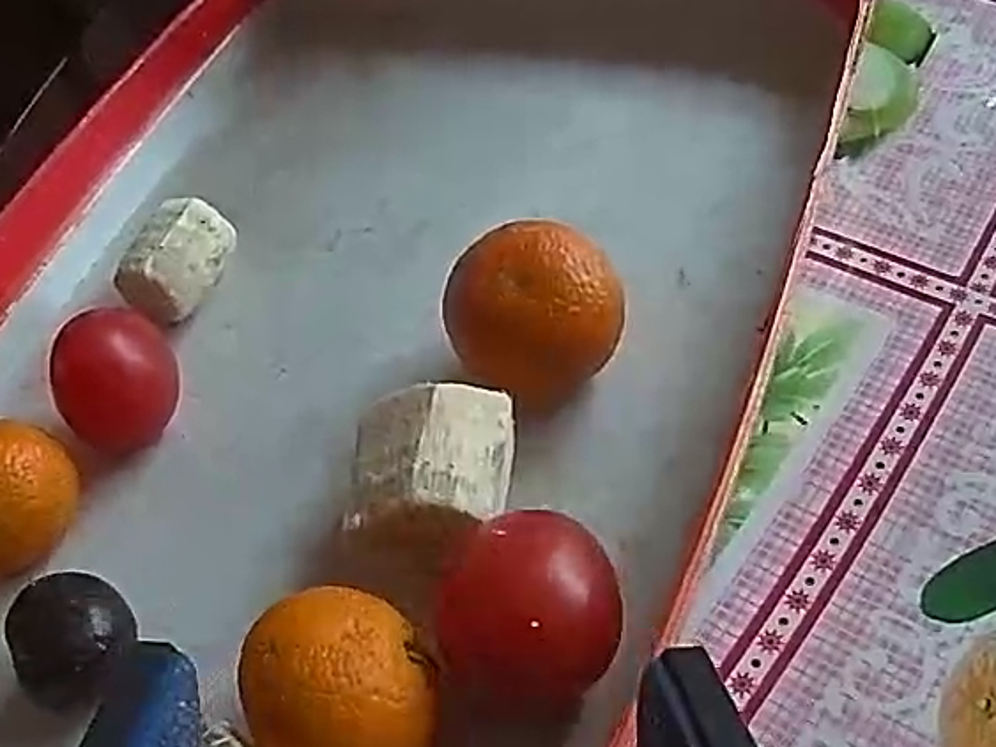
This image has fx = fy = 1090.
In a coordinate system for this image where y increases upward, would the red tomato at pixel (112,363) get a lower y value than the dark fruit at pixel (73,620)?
No

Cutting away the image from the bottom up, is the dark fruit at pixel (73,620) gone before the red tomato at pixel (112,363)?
Yes

